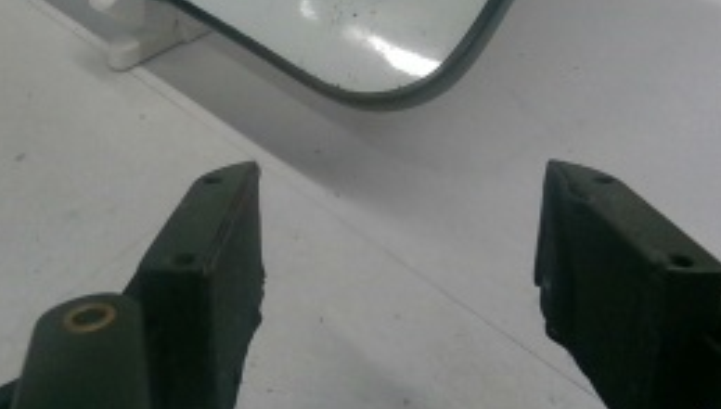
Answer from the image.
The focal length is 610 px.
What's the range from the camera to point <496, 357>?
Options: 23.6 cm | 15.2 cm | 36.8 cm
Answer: 15.2 cm
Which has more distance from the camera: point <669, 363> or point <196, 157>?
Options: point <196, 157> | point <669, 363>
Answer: point <196, 157>
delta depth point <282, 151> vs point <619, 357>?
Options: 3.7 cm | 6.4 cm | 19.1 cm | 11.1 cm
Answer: 11.1 cm
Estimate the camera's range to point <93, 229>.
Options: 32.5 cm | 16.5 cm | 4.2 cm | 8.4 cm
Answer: 16.5 cm
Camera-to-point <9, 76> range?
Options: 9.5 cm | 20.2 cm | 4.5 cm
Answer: 20.2 cm
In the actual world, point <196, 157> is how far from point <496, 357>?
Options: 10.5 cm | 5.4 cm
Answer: 10.5 cm
